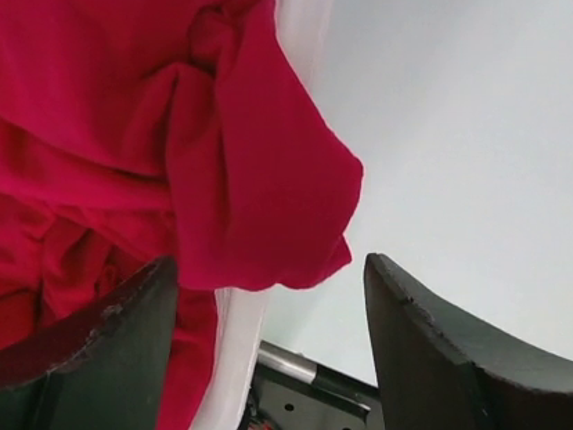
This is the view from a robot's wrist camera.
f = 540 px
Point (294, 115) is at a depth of 15.5 cm.
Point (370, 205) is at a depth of 28.6 cm.
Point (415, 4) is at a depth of 23.8 cm.
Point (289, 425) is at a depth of 36.0 cm.
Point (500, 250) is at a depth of 28.9 cm.
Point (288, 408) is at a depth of 35.4 cm.
